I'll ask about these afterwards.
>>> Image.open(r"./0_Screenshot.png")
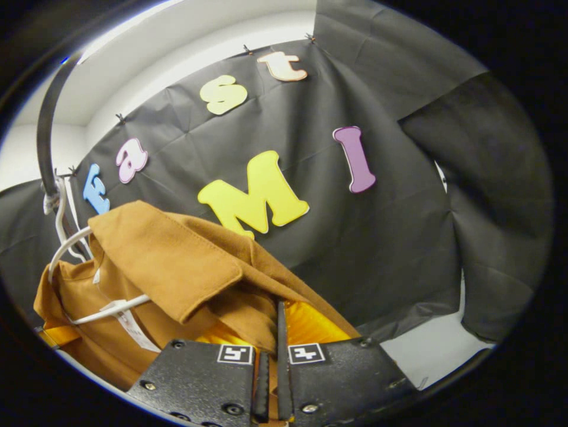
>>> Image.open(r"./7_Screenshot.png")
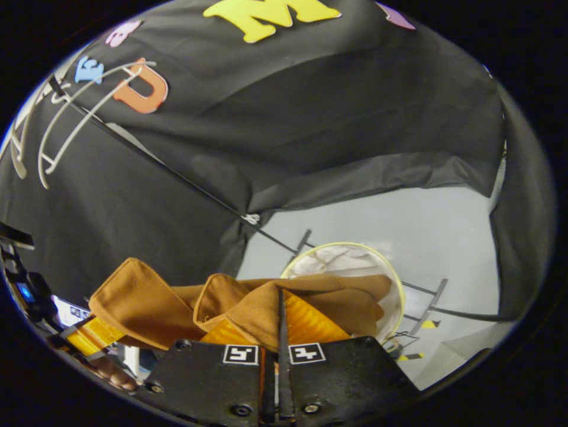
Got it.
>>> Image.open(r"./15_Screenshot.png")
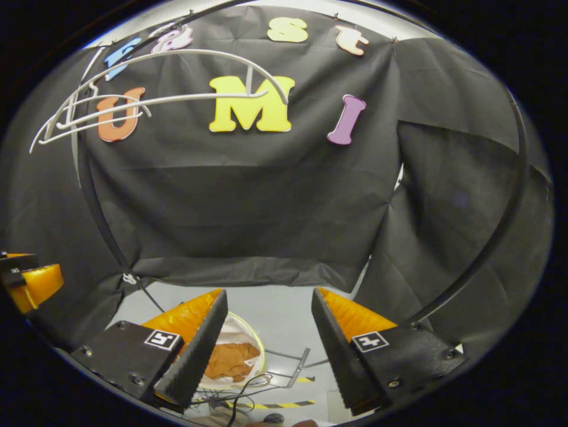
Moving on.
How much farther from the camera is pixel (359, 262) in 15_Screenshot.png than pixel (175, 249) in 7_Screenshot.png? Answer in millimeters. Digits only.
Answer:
183
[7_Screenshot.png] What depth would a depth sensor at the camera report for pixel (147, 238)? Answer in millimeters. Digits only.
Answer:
801
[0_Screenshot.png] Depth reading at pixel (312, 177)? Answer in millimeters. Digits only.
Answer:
704
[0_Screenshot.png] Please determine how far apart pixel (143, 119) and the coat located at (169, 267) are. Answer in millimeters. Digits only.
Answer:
1001
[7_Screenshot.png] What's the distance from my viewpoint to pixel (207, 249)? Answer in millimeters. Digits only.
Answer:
1085
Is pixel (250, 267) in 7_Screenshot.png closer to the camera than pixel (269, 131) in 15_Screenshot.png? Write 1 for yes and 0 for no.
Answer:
0
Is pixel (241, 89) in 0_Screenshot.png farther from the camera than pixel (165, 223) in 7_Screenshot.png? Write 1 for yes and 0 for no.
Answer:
0
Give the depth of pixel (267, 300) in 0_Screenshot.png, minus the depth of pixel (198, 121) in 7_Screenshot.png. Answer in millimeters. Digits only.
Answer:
-516
